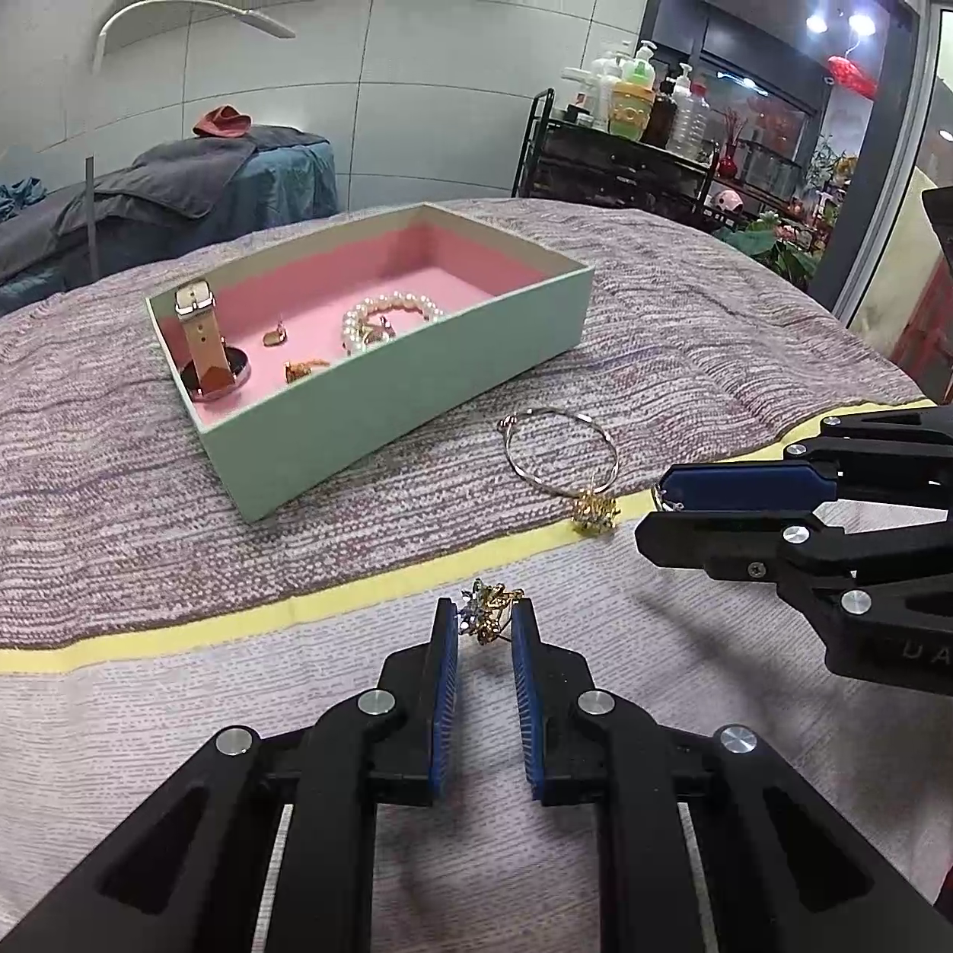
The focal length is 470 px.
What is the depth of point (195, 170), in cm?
54.5
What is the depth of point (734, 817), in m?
0.049
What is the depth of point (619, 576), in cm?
15.8
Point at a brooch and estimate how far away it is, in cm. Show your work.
Location: (487, 600)
Endpoints: (470, 636), (496, 583)
Span in the image = √((496 − 470)² + (636 − 583)²) = 59 px
True span ≈ 1.7 cm
Distance = focal length × true span / span in the image = 470 × 1.7 / 59 = 13.5 cm
